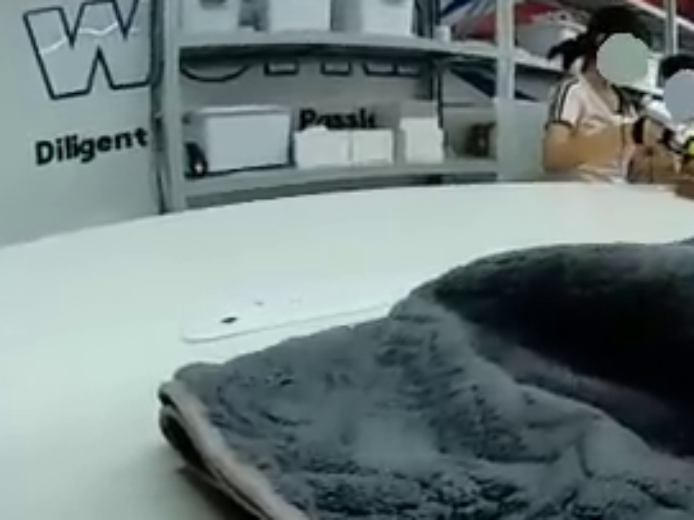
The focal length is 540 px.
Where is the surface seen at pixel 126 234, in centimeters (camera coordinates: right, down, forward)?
(-32.4, -4.8, 75.8)

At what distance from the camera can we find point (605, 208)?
34.41 inches

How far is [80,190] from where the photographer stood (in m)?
2.309

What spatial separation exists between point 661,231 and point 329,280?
1.707 feet

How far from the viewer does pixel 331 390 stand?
0.187 metres

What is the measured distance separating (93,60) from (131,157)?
520 mm

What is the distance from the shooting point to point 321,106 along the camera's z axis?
2.763 metres

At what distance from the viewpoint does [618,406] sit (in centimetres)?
17.3

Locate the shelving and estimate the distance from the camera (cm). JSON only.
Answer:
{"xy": [318, 34], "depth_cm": 200.8}

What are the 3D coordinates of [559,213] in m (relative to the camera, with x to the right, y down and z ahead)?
(0.326, -0.081, 0.799)

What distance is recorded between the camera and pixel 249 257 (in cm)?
54.9

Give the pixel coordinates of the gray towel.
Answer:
[574, 406]

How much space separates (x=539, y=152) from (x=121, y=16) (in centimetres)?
193.2

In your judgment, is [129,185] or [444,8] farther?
[444,8]

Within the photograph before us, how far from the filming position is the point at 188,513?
170 millimetres

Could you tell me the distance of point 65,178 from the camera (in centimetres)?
226.1

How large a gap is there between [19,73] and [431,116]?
2029 millimetres

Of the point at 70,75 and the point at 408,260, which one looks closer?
the point at 408,260

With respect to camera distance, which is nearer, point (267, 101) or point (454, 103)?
point (267, 101)
